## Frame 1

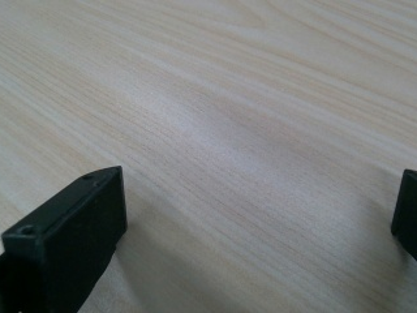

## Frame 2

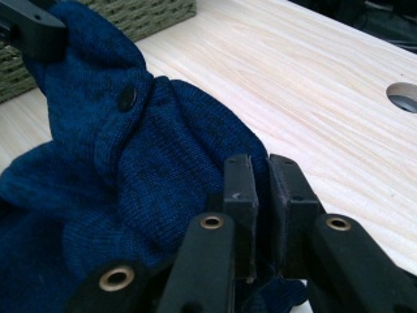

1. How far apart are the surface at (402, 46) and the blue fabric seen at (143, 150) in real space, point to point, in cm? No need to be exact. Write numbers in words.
one hundred ninety-one centimetres
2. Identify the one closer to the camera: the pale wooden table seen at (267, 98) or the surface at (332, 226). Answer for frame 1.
the surface at (332, 226)
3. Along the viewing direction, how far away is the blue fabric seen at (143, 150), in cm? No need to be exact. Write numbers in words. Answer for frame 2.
ten centimetres
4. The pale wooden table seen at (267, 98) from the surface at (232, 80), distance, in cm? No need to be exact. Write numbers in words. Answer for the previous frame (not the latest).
two centimetres
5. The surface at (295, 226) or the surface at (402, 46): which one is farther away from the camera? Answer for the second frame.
the surface at (402, 46)
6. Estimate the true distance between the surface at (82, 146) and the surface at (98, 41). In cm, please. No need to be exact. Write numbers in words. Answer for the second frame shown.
four centimetres
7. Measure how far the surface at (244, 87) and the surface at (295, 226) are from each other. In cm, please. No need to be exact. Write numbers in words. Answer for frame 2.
twenty-five centimetres
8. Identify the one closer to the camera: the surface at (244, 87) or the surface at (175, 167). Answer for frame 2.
the surface at (175, 167)
